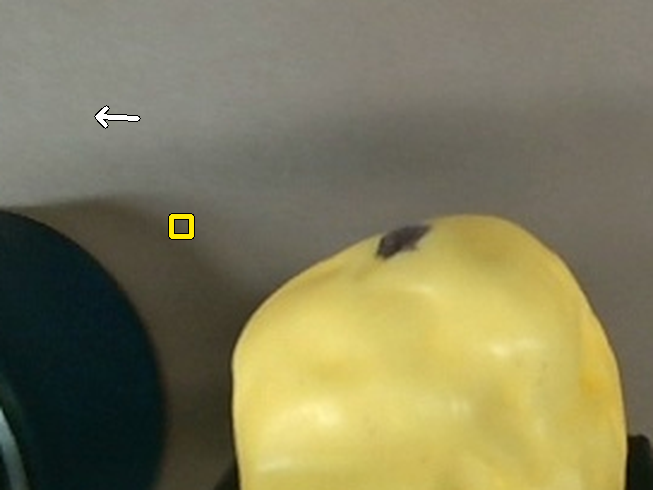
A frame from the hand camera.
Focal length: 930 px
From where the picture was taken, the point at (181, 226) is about 0.38 m away.
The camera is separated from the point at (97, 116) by 0.38 m.
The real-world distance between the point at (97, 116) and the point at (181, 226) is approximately 0.05 m.
